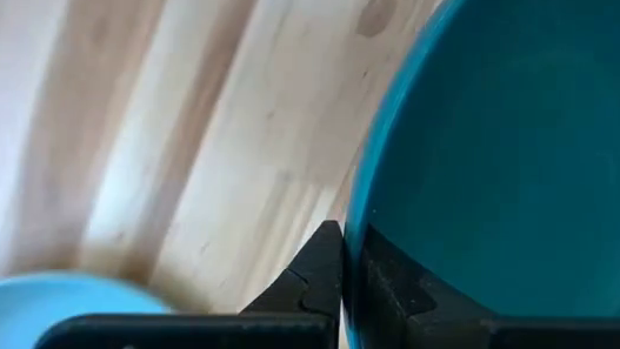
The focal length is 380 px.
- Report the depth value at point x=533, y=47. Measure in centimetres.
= 11.8
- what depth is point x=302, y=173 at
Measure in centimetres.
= 23.8
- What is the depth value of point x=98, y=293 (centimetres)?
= 22.7
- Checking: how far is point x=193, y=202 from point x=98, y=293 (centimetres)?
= 7.7
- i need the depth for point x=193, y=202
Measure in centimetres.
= 23.2
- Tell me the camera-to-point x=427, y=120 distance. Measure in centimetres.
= 11.1
